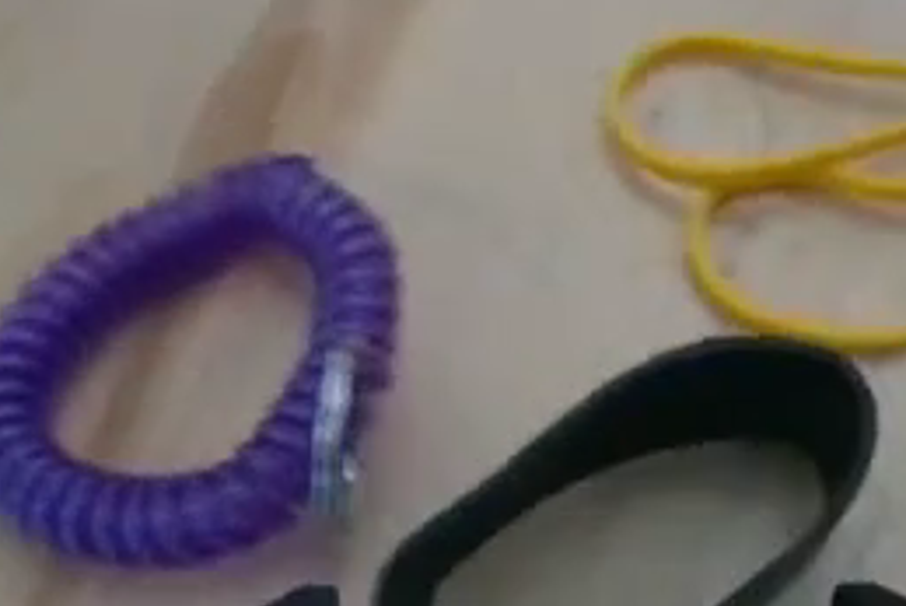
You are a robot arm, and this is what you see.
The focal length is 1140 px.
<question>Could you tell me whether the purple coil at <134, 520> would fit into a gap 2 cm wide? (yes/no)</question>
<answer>no</answer>
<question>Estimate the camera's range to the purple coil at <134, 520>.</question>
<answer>12.0 cm</answer>
